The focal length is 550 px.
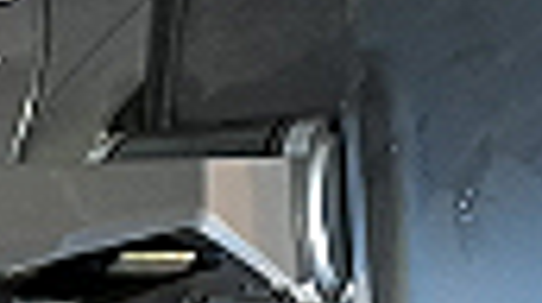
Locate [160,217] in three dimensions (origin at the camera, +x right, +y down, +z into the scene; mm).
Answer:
(-44, 26, 230)

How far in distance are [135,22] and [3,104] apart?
16.3 cm

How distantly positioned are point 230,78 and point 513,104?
0.239 meters

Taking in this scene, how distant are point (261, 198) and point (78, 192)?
12.2 centimetres

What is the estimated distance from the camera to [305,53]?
0.467 m

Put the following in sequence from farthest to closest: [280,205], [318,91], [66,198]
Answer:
[318,91]
[280,205]
[66,198]

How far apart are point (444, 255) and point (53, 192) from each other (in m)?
0.275

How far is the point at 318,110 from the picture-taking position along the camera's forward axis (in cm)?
45.4

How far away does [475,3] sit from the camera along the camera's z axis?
1.269ft

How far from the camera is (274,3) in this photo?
490 mm

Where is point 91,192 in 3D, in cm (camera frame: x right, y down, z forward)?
(-6.2, 1.4, 19.8)

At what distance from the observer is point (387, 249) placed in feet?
1.277

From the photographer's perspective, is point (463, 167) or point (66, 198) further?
point (463, 167)

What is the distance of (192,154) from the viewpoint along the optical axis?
368mm

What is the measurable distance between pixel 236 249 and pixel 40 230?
119mm

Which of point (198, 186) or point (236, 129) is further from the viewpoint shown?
point (236, 129)

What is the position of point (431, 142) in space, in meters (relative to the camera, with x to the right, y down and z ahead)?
(0.116, -0.007, 0.387)

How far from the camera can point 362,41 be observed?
41.7 centimetres

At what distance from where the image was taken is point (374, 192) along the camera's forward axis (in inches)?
15.60

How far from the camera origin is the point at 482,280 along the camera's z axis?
0.365 m

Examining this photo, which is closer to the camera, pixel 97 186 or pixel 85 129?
pixel 97 186

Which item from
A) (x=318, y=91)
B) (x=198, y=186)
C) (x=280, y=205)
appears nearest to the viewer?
(x=198, y=186)

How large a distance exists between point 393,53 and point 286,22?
0.115 meters
